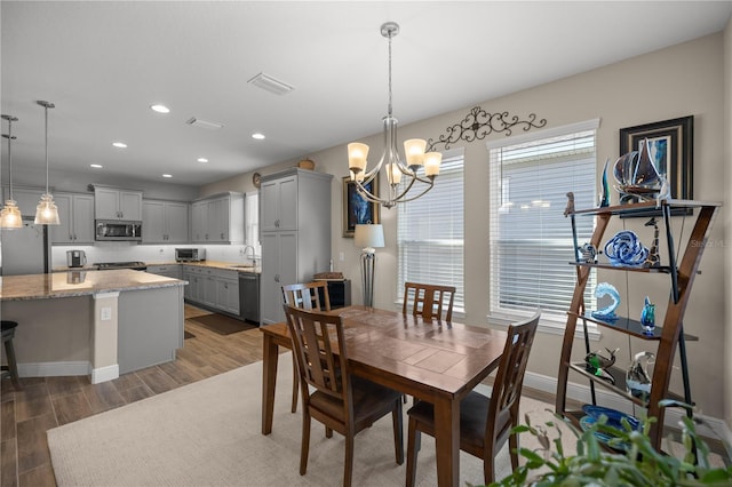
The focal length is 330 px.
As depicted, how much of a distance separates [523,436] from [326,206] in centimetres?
354

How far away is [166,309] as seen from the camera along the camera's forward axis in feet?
11.8

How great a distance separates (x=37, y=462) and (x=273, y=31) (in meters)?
3.08

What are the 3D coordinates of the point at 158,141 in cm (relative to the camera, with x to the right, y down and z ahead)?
(-280, -138, 450)

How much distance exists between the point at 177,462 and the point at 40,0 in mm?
2812

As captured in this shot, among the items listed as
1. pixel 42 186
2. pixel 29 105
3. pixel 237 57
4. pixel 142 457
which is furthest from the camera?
pixel 42 186

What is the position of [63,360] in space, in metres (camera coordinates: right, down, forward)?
(-3.00, 1.16, 3.31)

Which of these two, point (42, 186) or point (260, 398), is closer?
point (260, 398)

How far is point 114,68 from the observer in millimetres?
2621

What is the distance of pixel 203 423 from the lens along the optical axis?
8.10ft

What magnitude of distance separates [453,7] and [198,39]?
169 centimetres

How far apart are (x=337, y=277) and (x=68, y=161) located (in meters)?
5.01

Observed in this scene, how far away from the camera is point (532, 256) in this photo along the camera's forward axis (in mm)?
3070

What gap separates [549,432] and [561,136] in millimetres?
2353

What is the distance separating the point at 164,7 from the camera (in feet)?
6.48

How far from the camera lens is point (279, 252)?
4785mm

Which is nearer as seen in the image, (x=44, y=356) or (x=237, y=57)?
(x=237, y=57)

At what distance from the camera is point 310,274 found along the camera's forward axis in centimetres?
464

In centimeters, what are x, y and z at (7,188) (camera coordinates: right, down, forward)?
(-585, -91, 545)

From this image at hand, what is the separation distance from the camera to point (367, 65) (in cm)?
262

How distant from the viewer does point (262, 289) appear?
5.04 meters

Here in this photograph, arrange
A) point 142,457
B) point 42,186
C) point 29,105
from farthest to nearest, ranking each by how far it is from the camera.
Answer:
point 42,186 > point 29,105 > point 142,457

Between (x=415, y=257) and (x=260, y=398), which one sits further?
(x=415, y=257)
